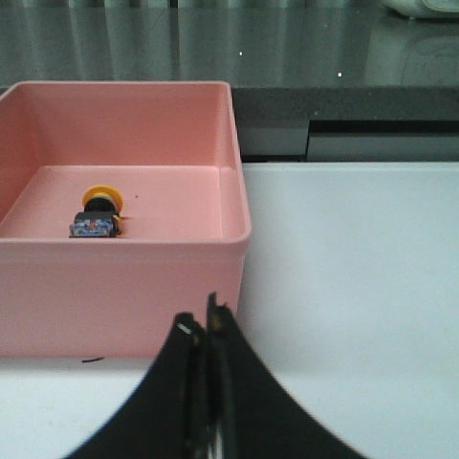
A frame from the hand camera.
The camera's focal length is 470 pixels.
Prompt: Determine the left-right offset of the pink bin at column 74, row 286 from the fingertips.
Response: left: 7.7 cm

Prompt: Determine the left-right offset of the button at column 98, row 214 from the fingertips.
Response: left: 9.2 cm

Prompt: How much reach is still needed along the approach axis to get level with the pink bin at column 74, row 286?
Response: 15.3 cm

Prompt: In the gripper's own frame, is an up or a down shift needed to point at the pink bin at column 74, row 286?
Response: down

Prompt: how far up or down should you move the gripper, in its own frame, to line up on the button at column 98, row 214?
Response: down: 7.3 cm

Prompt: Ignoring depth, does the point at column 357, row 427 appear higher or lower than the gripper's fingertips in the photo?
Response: lower

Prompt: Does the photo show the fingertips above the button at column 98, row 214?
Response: no

